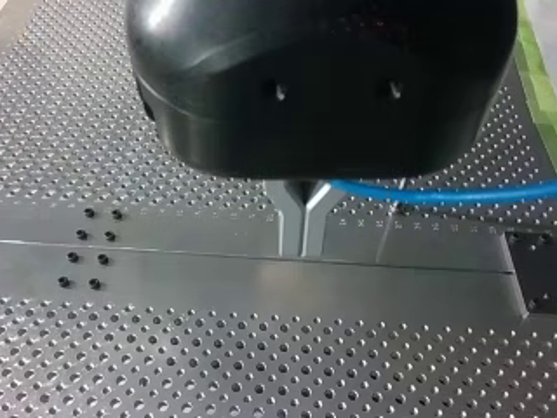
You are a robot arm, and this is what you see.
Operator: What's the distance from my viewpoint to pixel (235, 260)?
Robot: That's 0.539 metres.
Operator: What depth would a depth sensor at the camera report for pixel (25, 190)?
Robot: Roughly 0.590 metres.
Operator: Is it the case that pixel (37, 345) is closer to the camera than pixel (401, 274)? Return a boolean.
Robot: true
